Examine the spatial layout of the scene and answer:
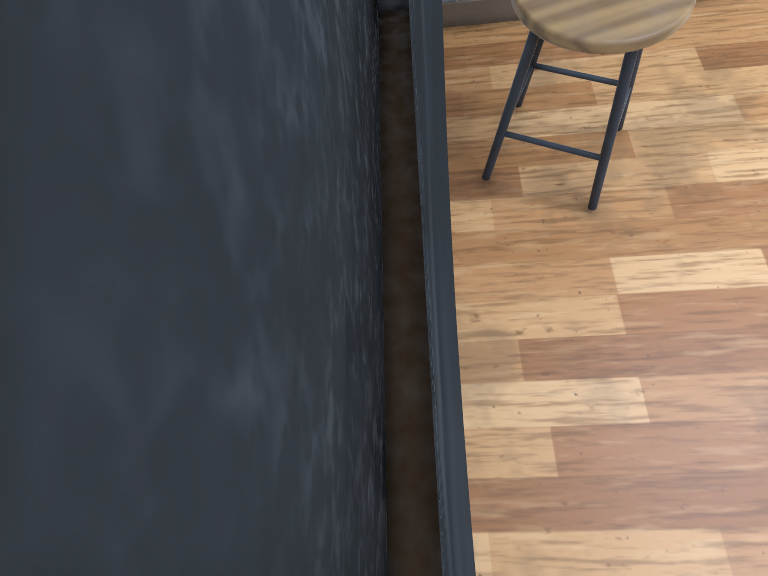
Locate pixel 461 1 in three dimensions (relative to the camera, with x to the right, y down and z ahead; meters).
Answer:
(0.232, -0.856, 1.506)

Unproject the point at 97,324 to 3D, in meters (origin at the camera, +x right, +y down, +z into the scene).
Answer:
(-0.086, 0.011, 0.152)

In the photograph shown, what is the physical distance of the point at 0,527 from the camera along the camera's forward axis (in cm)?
11.4

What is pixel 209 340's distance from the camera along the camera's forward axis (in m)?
0.229

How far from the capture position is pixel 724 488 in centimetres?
94.0

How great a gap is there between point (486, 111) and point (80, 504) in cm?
143.3

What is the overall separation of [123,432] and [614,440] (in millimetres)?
1025

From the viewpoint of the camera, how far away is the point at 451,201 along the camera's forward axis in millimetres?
1286

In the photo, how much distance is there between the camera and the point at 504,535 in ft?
3.088

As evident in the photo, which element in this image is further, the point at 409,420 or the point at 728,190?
the point at 728,190

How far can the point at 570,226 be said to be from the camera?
4.002 feet

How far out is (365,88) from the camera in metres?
1.046

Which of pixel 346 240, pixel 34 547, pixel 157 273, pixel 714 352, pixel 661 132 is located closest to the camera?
pixel 34 547

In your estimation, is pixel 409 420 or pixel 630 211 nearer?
pixel 409 420

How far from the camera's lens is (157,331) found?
185 millimetres

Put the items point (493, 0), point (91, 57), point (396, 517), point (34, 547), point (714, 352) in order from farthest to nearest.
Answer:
point (493, 0)
point (714, 352)
point (396, 517)
point (91, 57)
point (34, 547)

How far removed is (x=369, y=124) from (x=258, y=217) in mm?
842

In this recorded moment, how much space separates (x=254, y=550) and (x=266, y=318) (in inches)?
5.07

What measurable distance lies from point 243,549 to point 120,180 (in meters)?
0.190

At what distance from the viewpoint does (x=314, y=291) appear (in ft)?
1.485

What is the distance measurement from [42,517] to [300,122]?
1.211 feet

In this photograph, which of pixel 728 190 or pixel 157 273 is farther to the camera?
pixel 728 190

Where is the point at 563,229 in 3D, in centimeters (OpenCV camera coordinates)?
(43.4, -14.1, 121.8)
